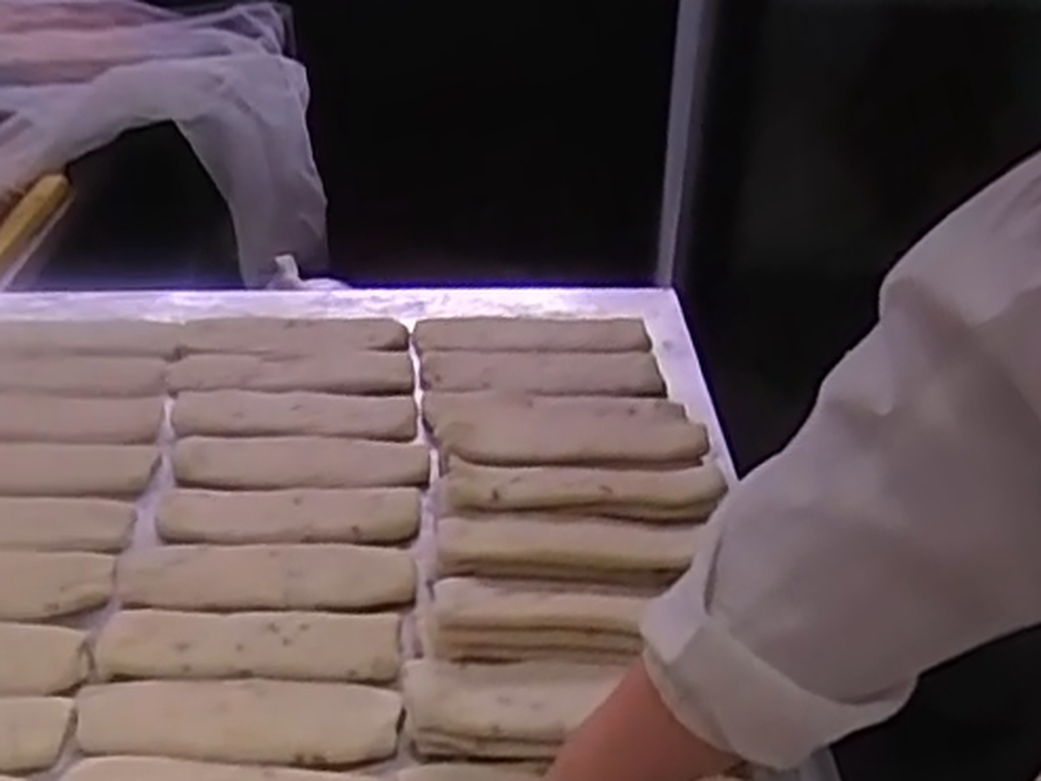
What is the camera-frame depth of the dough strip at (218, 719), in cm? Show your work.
Edges: (75, 713), (398, 728)
True size across the view ≈ 18.7 cm
Size in pixels = sqrt((398 - 75)^2 + (728 - 713)^2) = 323 px
Focal length ≈ 1180 px
Distance from the camera = focal length * true size / size in pixels = 1180 * 18.7 / 323 = 68.3 cm
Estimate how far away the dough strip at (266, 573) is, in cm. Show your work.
Edges: (117, 577), (415, 577)
True size across the view ≈ 19.6 cm
Size in pixels = 415 - 117 = 298 px
Distance from the camera = focal length * true size / size in pixels = 1180 * 19.6 / 298 = 77.6 cm
